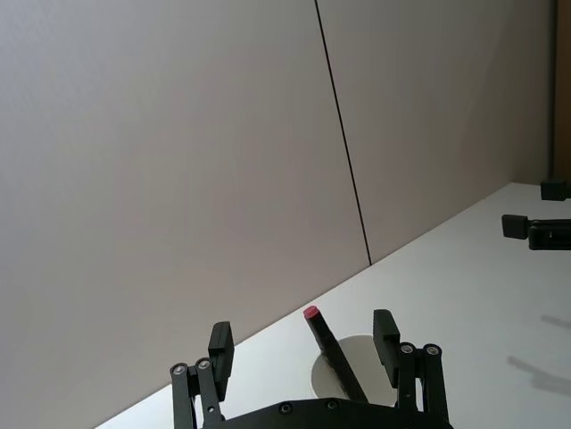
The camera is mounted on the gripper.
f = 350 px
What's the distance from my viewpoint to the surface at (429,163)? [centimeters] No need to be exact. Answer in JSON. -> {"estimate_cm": 67}
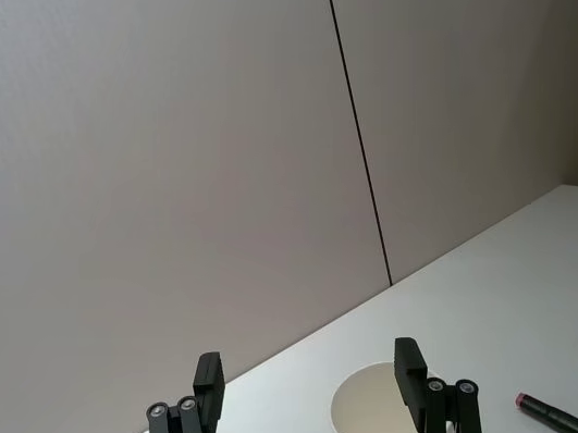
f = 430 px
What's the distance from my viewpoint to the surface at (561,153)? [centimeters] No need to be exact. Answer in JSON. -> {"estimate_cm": 78}
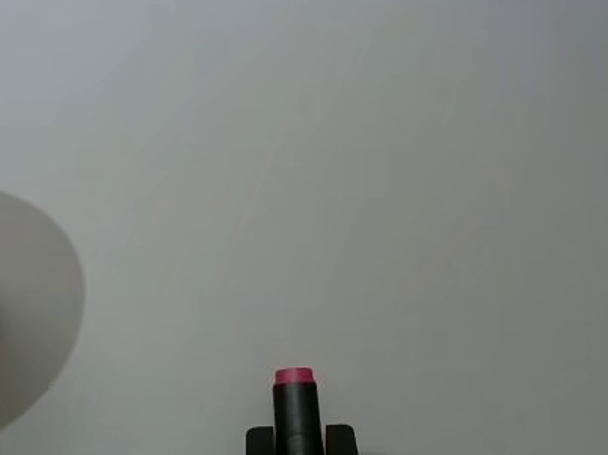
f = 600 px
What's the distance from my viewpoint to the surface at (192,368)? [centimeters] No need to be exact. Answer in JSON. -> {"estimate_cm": 21}
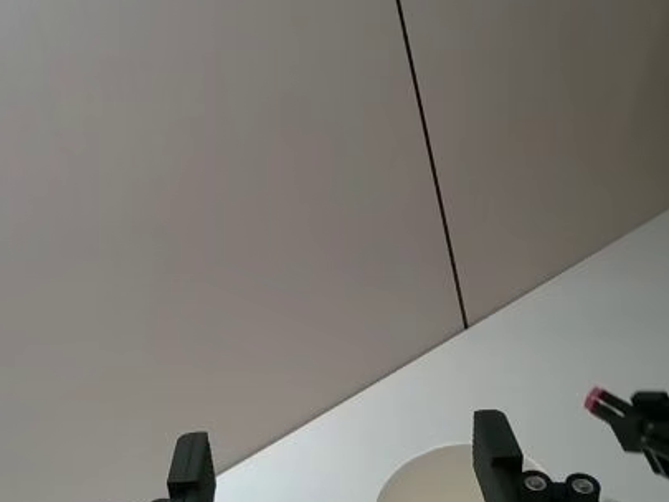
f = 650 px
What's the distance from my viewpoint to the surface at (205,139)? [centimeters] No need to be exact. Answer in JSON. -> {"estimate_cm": 48}
